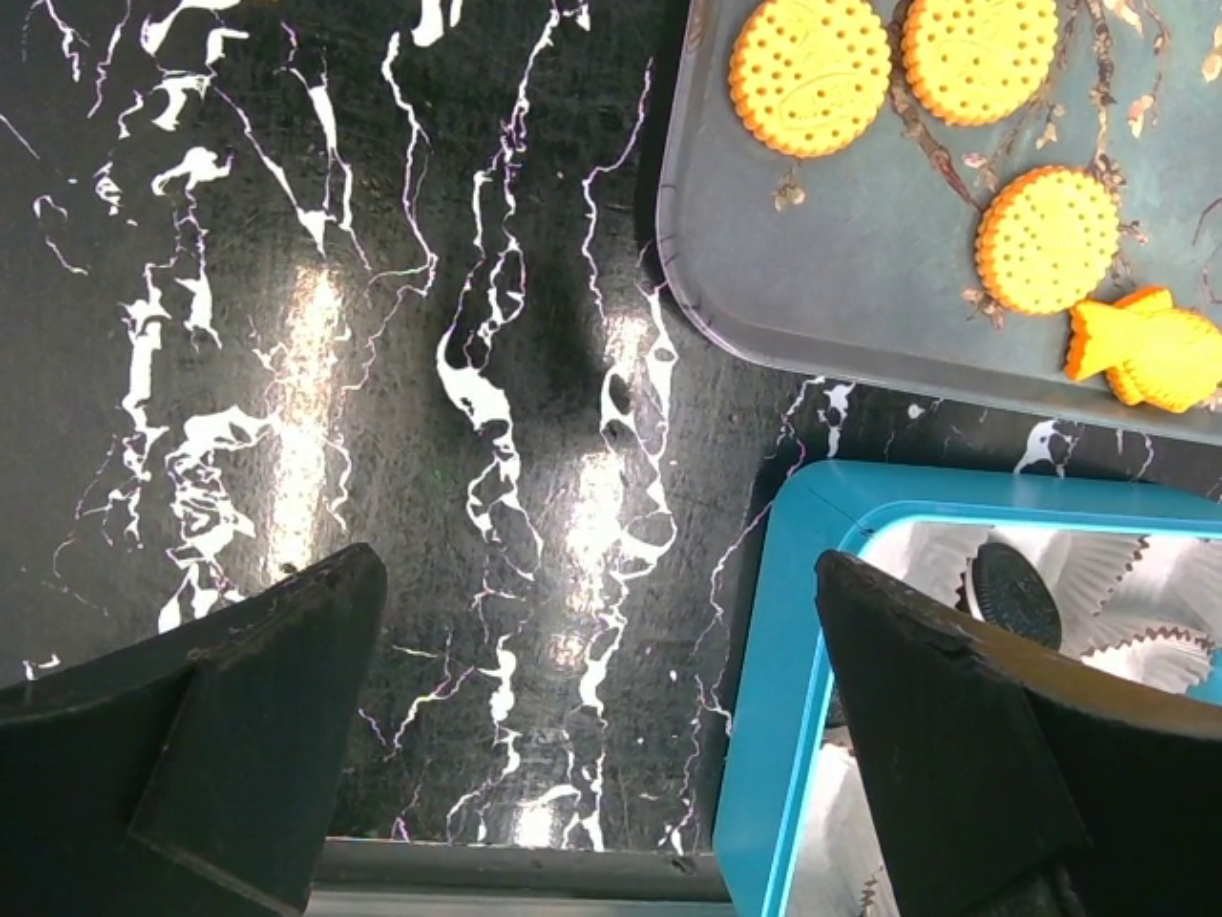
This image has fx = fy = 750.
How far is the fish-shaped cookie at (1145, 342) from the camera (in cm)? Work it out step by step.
True size: about 4.1 cm
Edges: (1139, 404), (1151, 288)
Size in the image = sqrt((1151 - 1139)^2 + (404 - 288)^2) = 117 px
Distance from the camera = focal length * true size / size in the image = 750 * 4.1 / 117 = 26.3 cm
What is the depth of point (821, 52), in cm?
21.7
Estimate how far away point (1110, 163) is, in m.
0.252
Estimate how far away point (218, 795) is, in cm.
8.5
